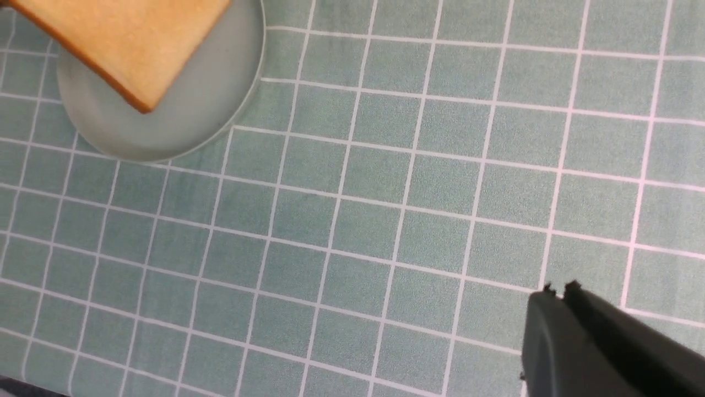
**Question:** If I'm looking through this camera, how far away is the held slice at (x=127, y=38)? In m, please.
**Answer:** 0.306 meters

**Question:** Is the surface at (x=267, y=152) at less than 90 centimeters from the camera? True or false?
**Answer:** True

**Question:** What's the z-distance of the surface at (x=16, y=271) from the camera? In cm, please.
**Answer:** 43.3 centimeters

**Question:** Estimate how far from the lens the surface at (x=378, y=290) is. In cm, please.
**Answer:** 34.9 centimeters

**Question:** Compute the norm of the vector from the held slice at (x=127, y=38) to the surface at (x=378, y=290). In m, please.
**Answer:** 0.227 meters

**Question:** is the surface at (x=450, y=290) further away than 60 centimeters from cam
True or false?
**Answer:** False

